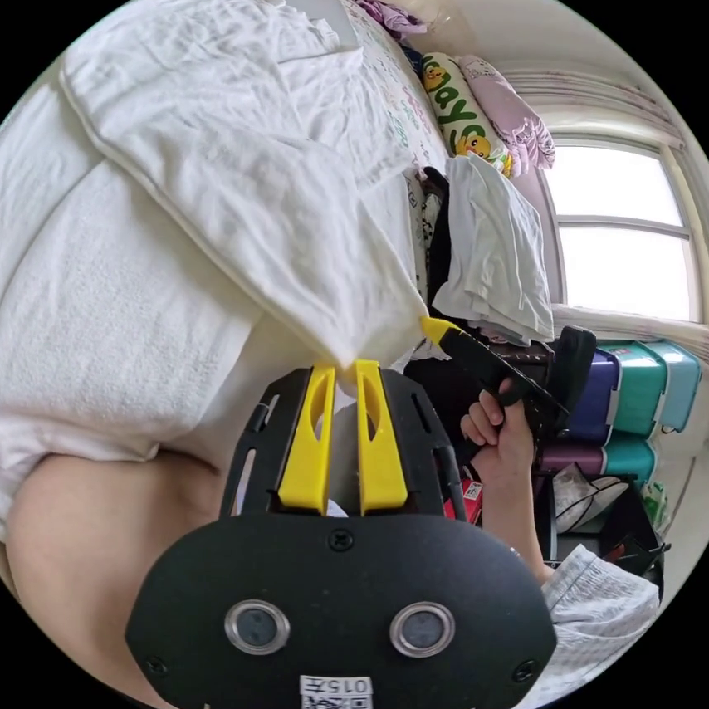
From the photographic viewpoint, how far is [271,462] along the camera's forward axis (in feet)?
0.224

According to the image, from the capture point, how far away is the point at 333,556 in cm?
4.1

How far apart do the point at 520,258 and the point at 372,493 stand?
57.7cm

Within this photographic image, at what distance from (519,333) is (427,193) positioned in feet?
1.354

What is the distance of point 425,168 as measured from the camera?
47.1 centimetres

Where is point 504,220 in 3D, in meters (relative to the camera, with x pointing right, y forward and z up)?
(0.326, 0.395, 0.289)

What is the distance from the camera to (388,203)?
27.5 centimetres

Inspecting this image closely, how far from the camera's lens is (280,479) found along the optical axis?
0.210 feet

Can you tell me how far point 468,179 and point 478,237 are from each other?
0.494 feet

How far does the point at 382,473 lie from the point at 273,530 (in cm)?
3.7

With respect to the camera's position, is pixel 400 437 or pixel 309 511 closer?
pixel 309 511

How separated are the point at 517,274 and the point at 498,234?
9.4 centimetres

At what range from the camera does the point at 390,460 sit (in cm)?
7.1

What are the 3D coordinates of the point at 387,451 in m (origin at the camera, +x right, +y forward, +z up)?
(0.011, 0.075, -0.033)

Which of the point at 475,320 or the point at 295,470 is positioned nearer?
the point at 295,470

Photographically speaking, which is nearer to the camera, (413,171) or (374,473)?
(374,473)

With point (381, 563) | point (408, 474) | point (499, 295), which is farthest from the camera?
point (499, 295)

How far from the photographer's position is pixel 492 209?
15.59 inches

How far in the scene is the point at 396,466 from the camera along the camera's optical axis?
0.069 meters

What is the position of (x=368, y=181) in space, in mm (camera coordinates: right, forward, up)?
(18, 236, 209)

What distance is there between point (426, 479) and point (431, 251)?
50.7 cm

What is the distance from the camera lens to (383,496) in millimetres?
61

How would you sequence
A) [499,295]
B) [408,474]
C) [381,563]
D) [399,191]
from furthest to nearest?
[499,295]
[399,191]
[408,474]
[381,563]
